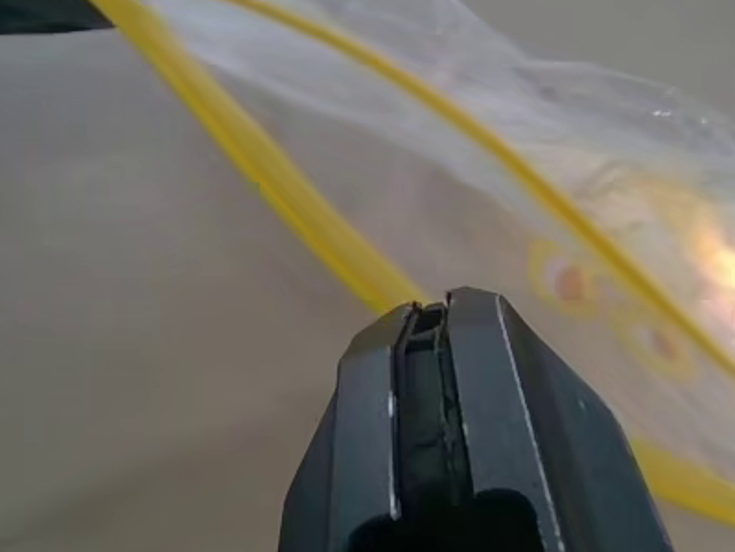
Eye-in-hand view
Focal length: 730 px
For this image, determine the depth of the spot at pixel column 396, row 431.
2.8 in
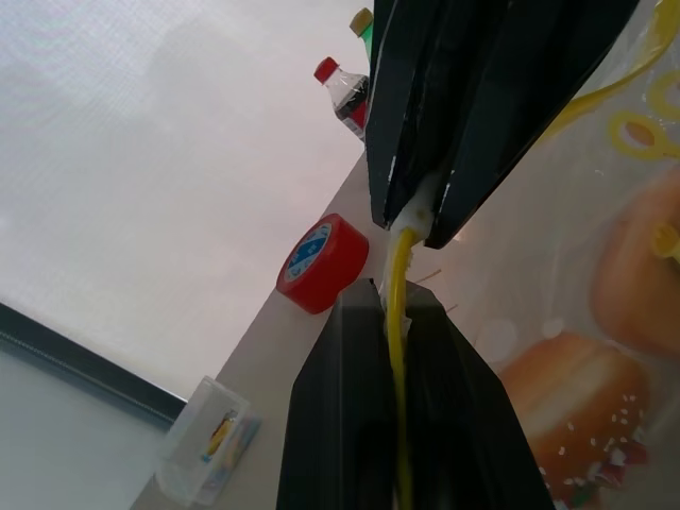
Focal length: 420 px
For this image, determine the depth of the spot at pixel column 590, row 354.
7.2 in
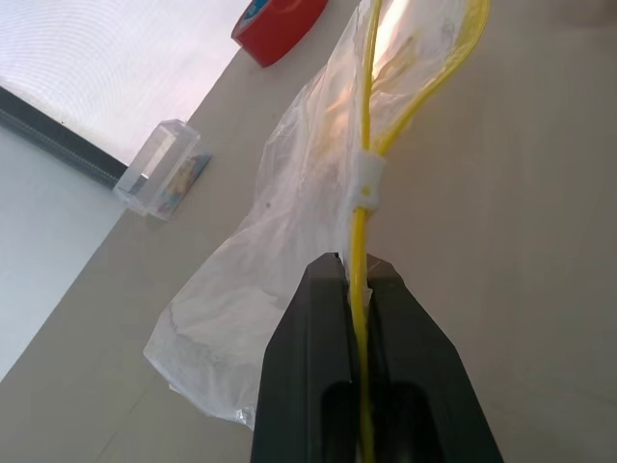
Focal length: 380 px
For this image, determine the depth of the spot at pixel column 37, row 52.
27.1 in
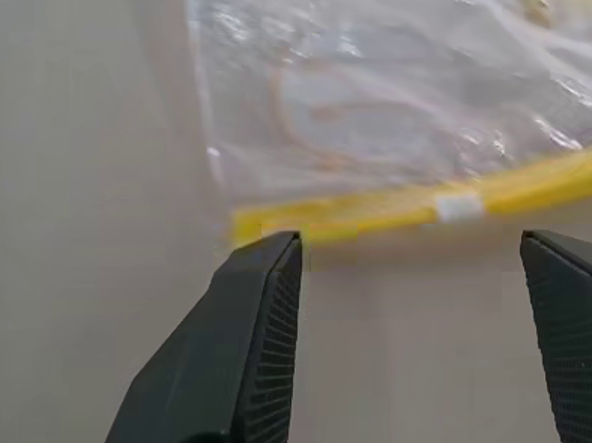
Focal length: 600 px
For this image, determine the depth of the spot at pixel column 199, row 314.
2.9 in
